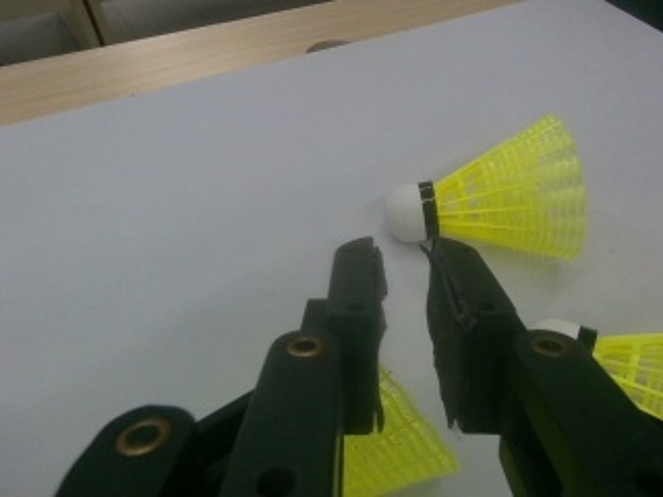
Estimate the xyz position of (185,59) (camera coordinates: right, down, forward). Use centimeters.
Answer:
(-10.7, -13.9, 33.6)

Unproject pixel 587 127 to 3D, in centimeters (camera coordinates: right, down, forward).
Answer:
(16.1, -7.6, 27.2)

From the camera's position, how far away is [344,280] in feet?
0.30

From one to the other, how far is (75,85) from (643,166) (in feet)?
1.19

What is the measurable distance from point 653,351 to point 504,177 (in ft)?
0.27

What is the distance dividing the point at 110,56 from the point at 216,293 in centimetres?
23.9

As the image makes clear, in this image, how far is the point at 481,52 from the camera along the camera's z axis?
1.050 feet

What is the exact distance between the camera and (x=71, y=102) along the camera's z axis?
29.8 centimetres

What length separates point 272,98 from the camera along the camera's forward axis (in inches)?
10.86

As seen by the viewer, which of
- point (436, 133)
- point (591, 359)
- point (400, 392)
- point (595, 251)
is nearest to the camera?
point (591, 359)

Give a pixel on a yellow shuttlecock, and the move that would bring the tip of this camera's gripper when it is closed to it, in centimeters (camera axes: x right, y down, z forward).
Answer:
(390, 440), offset (0.3, 5.6, 3.6)

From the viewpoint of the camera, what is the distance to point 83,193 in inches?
8.82

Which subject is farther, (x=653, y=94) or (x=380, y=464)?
(x=653, y=94)

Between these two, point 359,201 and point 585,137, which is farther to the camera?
point 585,137

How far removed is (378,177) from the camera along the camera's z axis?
238 mm

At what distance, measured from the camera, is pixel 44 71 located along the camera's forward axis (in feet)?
1.05

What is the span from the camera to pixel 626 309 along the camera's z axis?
0.632 ft

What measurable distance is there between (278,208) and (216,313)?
0.204 ft
